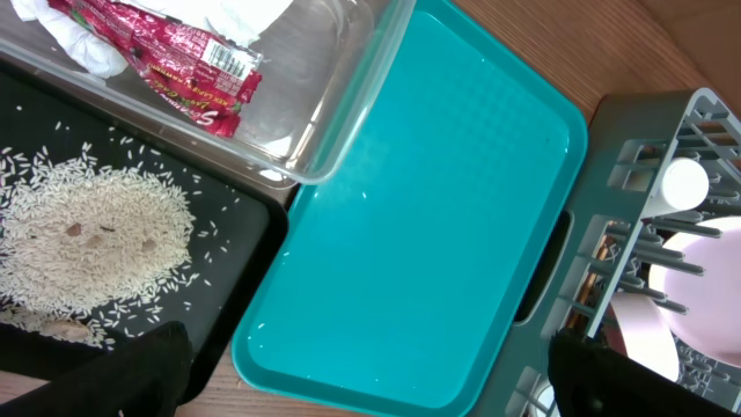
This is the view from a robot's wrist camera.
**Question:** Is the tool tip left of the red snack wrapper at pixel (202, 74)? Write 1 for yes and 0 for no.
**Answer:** 0

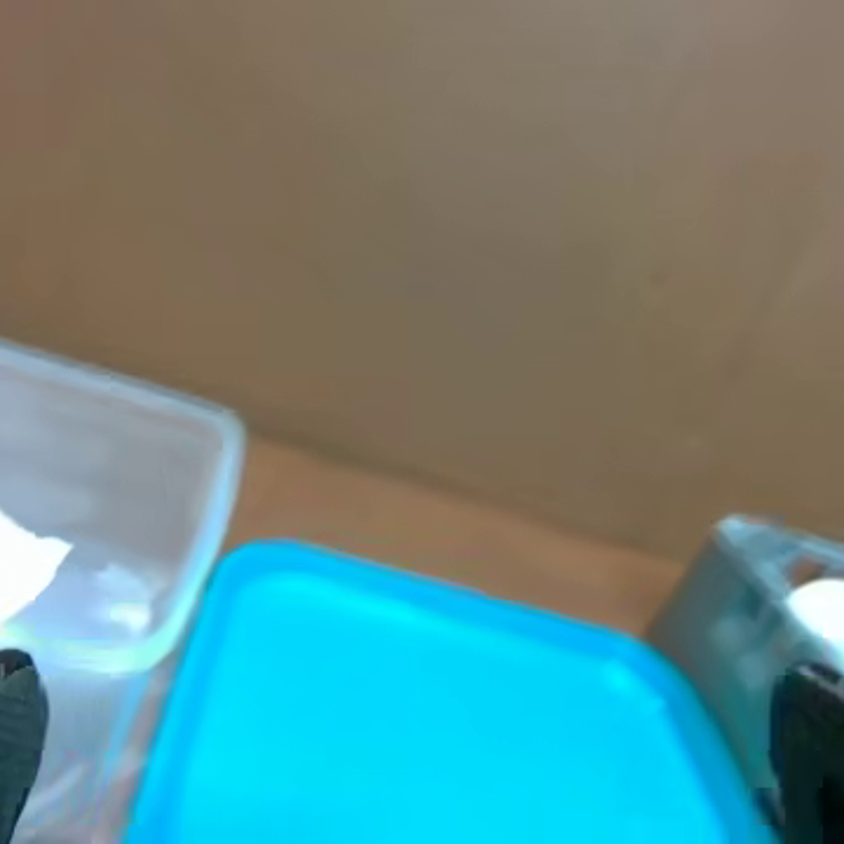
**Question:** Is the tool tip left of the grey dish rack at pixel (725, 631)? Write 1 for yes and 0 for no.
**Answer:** 1

